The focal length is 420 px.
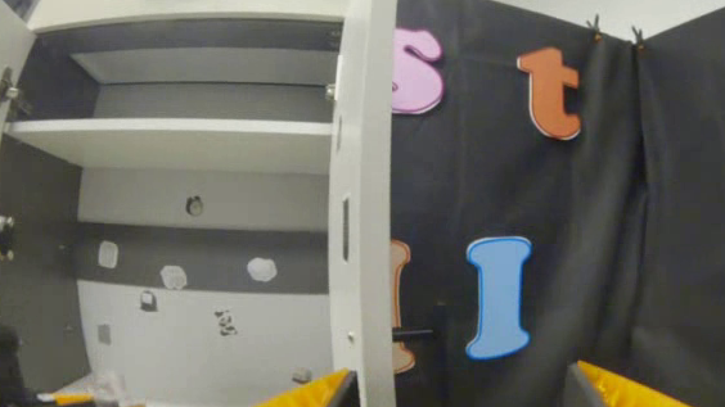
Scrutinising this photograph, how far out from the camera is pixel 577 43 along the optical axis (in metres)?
0.933

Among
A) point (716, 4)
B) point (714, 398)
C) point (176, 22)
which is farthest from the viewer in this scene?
point (716, 4)

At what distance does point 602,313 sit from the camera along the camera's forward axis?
83.9 centimetres

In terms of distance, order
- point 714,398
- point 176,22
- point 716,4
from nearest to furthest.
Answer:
point 176,22, point 714,398, point 716,4

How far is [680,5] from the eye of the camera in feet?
2.736

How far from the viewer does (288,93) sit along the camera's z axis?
28.03 inches

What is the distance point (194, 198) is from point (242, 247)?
0.441 ft

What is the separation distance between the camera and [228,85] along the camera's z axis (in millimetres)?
700

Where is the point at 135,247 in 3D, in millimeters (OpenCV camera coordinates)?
(-430, 89, 688)

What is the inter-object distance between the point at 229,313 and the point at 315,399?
0.646 metres

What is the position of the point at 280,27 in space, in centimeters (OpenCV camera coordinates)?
(-11.4, -24.7, 47.4)

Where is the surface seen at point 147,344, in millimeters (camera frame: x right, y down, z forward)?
(-424, 293, 670)

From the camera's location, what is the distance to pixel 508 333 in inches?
33.02

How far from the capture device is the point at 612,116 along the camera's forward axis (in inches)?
35.06

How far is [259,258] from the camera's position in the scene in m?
0.732

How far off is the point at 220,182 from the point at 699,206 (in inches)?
40.21

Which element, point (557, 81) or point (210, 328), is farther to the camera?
point (557, 81)

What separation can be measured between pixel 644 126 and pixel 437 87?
0.580m

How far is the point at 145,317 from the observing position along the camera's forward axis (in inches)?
26.68

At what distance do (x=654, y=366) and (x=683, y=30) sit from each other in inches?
39.96

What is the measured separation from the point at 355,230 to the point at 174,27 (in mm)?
457

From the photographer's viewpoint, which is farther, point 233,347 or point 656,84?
point 656,84

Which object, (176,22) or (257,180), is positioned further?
(257,180)
